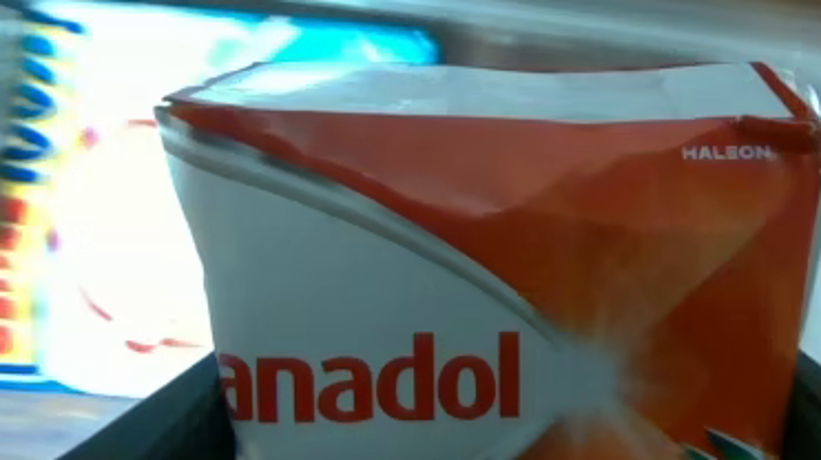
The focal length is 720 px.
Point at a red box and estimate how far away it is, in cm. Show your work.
Location: (499, 239)
Edge pixels: (209, 295), (804, 295)
Apparent size = 804 − 209 = 595 px
Real size ≈ 6.0 cm
Depth = focal length × real size ÷ apparent size = 720 × 6.0 ÷ 595 = 7.3 cm
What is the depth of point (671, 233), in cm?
7.0
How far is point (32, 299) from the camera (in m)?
0.18
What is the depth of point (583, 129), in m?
0.07
